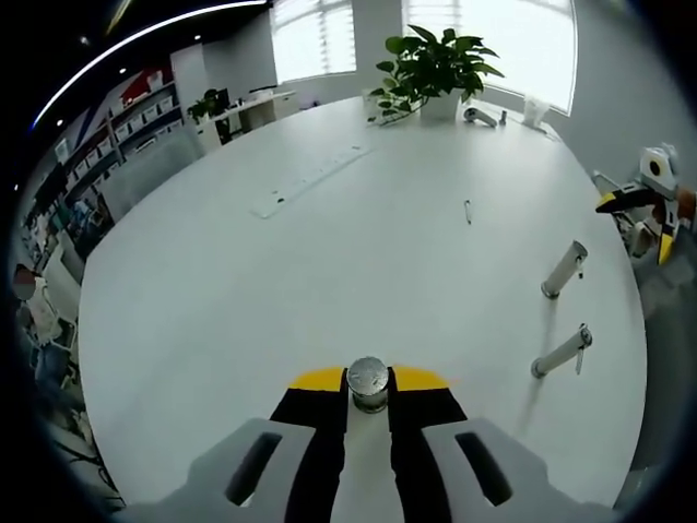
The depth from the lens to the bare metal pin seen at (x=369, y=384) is 0.10 m.
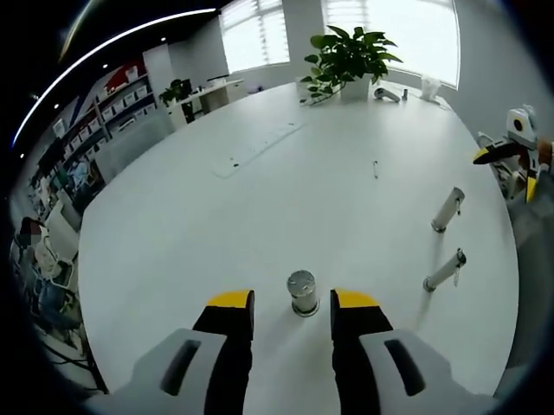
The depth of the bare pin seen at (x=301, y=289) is 0.11 m.
